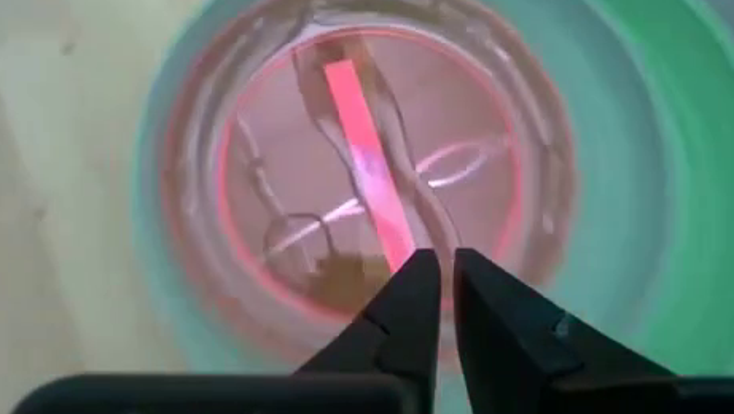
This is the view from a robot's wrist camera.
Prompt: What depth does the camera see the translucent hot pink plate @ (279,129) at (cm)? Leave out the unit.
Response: 20.6

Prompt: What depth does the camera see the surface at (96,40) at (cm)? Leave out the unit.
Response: 26.6

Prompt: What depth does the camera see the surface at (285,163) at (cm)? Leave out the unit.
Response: 20.4

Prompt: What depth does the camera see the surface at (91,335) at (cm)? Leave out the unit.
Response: 23.3

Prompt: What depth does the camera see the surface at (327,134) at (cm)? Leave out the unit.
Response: 20.6

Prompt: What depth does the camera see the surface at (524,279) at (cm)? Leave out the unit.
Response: 18.5

